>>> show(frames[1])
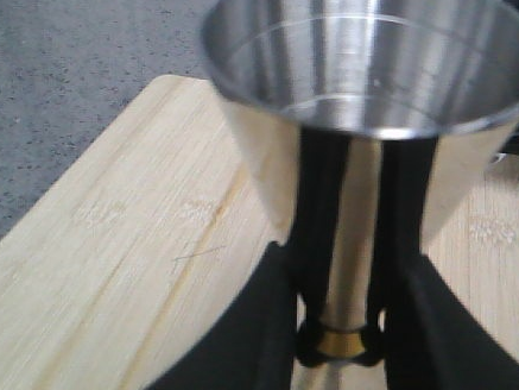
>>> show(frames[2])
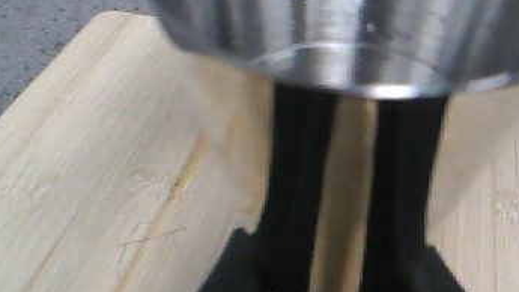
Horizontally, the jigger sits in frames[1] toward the right.
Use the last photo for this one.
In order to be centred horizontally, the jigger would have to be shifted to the left.
